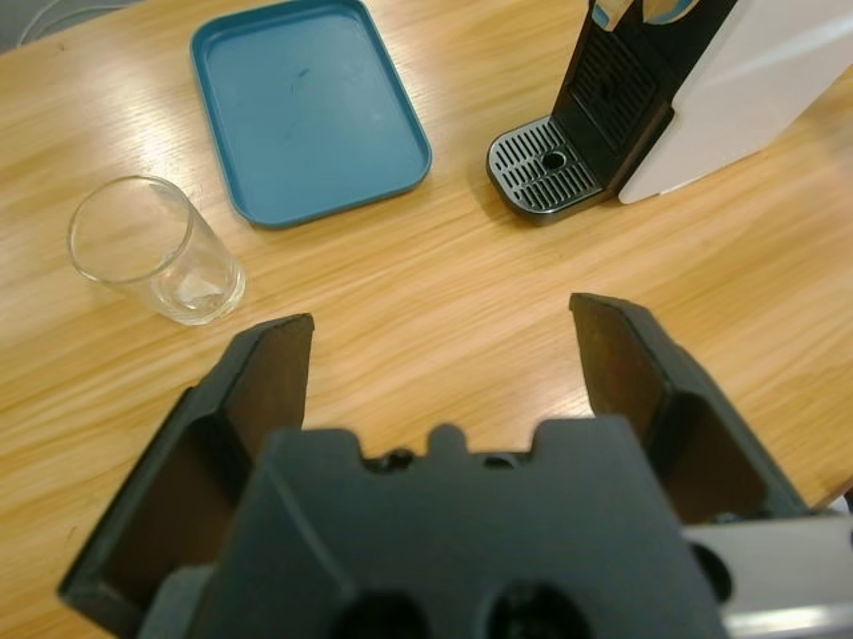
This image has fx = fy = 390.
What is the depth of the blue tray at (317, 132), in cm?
35.0
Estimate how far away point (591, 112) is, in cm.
29.6
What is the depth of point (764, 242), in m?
0.343
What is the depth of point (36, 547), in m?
0.251
